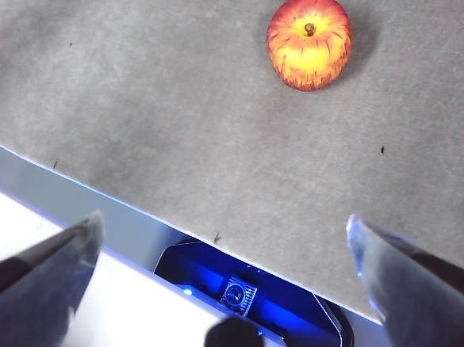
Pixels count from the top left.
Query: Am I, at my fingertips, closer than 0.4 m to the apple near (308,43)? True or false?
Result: True
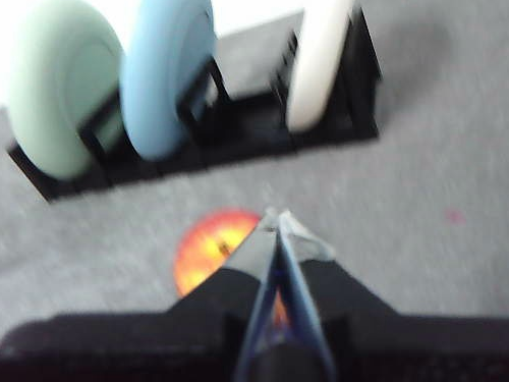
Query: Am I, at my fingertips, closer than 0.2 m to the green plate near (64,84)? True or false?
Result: False
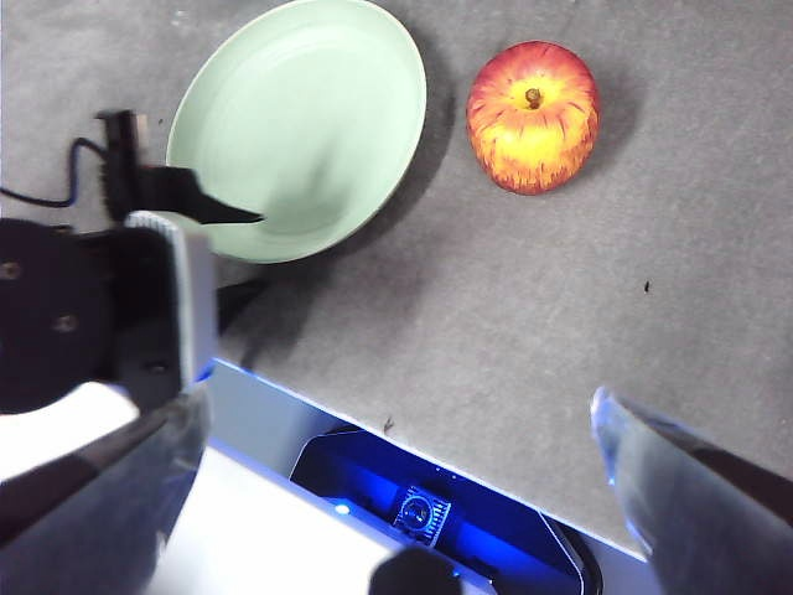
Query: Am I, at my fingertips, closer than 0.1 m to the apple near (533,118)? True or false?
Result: False
